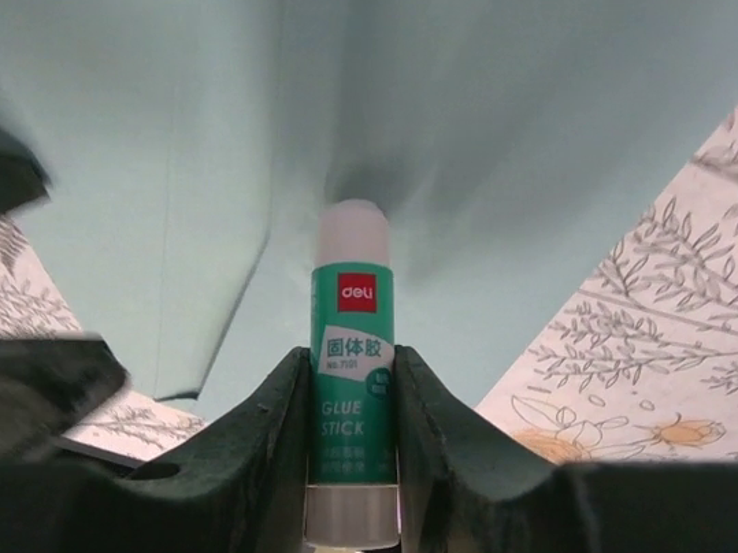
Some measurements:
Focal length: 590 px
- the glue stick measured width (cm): 1.7
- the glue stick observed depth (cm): 11.7
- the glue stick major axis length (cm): 7.5
